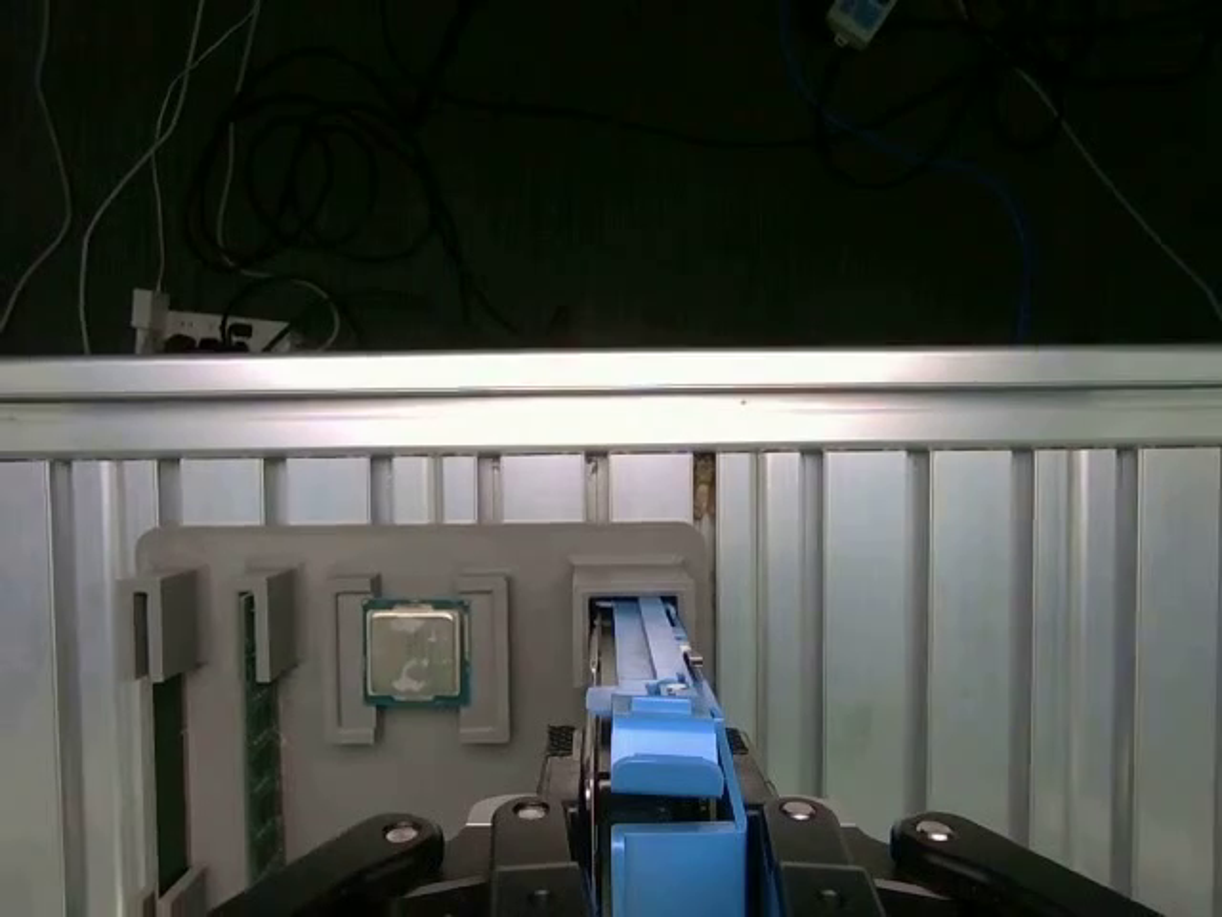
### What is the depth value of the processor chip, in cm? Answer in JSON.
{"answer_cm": 26.1}

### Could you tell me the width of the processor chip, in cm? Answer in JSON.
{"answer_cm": 3.7}

